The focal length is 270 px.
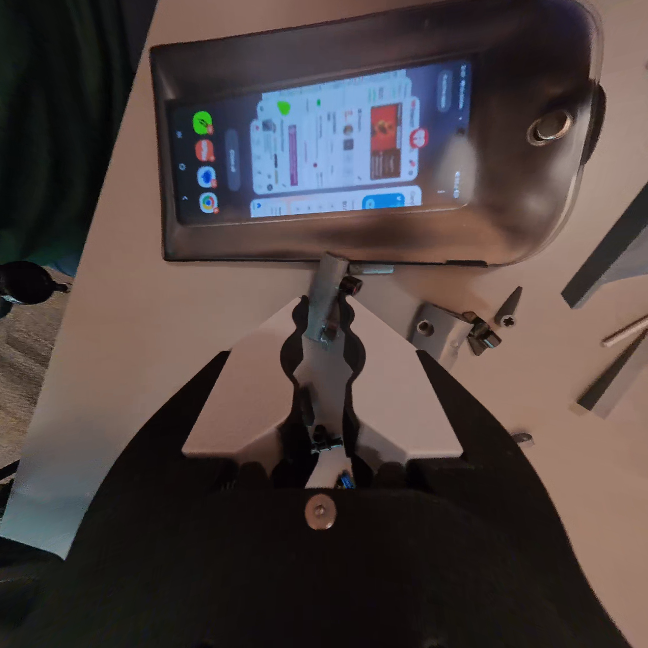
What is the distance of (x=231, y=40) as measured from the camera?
138mm

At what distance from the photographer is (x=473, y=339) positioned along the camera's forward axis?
147 mm

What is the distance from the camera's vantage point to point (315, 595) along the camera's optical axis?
40 mm

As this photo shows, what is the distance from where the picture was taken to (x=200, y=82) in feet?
0.466

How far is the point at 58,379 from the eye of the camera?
0.666ft

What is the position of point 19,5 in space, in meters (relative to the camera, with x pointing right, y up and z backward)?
(-0.167, 0.175, -0.149)

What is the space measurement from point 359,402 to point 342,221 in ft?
0.320

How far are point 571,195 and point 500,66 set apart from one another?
62 millimetres

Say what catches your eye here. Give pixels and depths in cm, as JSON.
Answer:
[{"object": "black connector", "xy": [480, 335], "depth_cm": 14.5}, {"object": "black tray", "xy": [315, 147], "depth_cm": 13.4}, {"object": "light grey lego panel", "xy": [322, 315], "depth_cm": 14.8}]

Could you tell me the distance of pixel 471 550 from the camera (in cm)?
4.5

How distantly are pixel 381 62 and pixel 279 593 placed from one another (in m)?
0.183

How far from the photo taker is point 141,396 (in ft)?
0.633

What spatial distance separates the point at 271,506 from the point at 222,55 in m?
0.197

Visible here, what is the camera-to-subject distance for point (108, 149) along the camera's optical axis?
219 mm

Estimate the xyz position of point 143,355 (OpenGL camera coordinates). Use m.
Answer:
(-0.124, -0.022, -0.188)

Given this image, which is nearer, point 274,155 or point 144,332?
point 274,155

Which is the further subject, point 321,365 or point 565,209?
point 321,365

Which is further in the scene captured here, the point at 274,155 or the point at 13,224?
the point at 13,224
